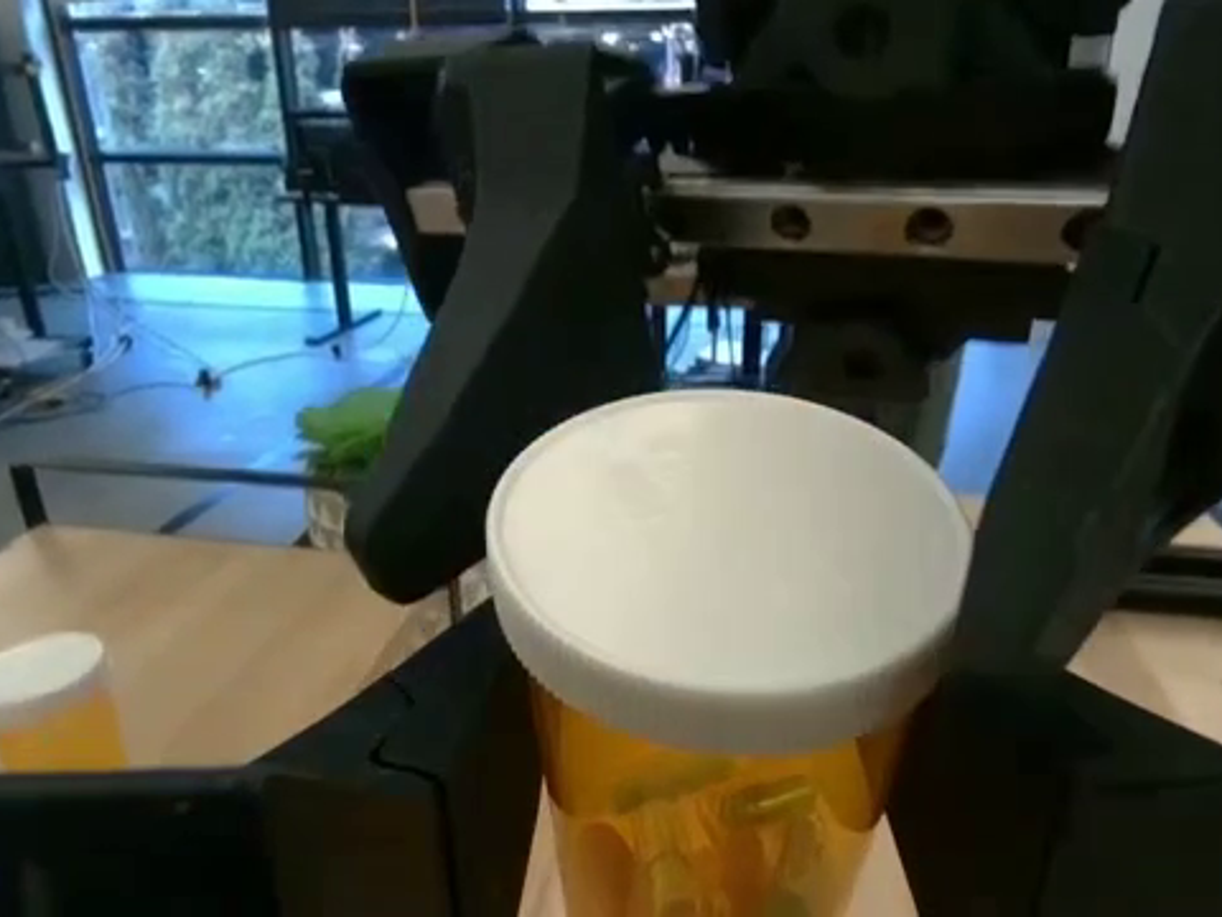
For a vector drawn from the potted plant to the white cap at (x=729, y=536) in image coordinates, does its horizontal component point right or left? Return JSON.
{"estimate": "right"}
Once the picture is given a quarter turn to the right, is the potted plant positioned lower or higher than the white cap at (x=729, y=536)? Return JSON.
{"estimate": "higher"}
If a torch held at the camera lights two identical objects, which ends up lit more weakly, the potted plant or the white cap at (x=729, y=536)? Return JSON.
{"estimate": "the potted plant"}
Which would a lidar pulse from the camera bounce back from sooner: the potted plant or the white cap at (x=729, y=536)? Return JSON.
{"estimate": "the white cap"}
